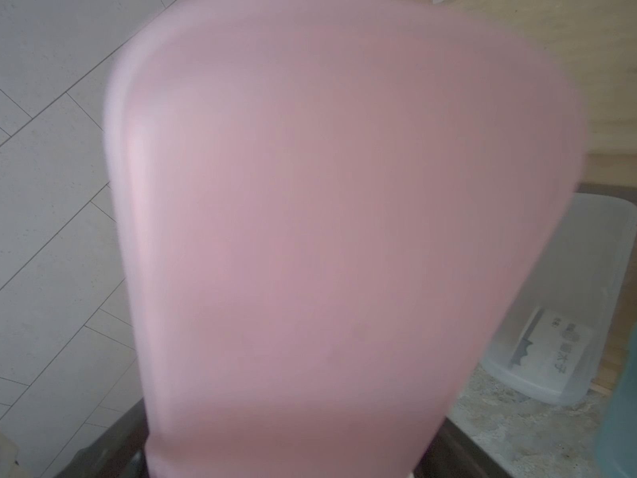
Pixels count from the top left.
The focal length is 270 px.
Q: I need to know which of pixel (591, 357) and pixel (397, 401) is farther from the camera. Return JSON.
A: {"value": "pixel (591, 357)"}
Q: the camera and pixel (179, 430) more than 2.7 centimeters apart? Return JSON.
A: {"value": true}
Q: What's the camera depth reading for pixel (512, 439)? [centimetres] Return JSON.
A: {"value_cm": 41.0}
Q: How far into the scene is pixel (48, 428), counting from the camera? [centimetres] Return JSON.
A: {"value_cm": 43.1}
